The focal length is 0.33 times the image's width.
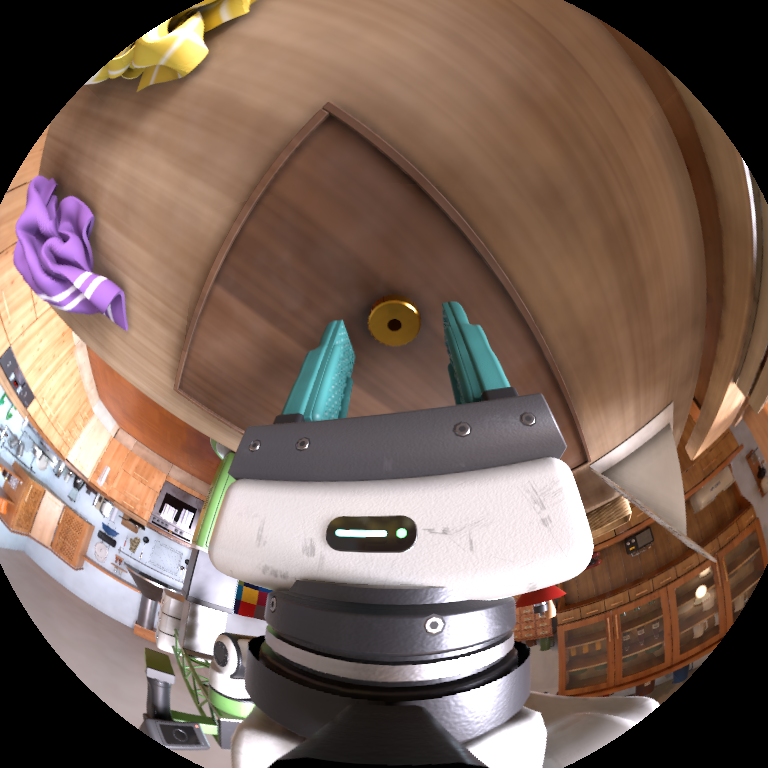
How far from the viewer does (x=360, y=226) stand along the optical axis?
126mm

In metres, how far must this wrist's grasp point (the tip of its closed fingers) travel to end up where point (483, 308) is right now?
0.06

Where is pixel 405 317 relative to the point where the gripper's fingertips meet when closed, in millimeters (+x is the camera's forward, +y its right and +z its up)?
(-1, 6, 8)

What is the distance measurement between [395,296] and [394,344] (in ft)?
0.10

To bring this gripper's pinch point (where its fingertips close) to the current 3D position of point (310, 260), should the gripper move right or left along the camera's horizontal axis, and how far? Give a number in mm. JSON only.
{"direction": "left", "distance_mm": 52}

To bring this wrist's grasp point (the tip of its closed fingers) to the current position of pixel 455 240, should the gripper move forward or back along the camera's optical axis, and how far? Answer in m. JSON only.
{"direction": "back", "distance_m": 0.021}

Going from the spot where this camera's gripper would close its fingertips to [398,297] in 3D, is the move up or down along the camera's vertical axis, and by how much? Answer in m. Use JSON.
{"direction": "up", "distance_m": 0.020}

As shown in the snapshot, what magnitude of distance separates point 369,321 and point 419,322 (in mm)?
30

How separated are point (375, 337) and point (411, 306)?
31 millimetres

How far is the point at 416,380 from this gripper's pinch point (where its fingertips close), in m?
0.06

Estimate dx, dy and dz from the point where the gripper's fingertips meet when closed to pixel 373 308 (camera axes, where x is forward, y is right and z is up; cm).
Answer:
(-0.1, -1.3, 1.4)

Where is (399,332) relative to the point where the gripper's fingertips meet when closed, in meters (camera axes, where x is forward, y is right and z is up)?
(0.006, 0.003, 0.000)

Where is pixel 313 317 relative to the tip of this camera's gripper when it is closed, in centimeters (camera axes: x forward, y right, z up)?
(1.8, -5.6, 1.4)

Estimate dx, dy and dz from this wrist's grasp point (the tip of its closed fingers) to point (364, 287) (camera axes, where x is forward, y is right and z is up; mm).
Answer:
(3, -19, 29)

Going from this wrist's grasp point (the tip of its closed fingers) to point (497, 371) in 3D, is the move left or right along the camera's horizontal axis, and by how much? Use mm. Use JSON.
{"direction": "right", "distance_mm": 34}

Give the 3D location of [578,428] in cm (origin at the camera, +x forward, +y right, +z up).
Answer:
(23.8, 23.0, -5.3)

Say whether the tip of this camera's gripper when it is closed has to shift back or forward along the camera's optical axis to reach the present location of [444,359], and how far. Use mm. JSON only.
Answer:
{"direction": "forward", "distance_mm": 38}

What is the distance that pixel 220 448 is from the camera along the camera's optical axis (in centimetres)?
90.8

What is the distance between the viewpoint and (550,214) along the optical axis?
114mm

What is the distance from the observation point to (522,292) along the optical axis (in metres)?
0.15
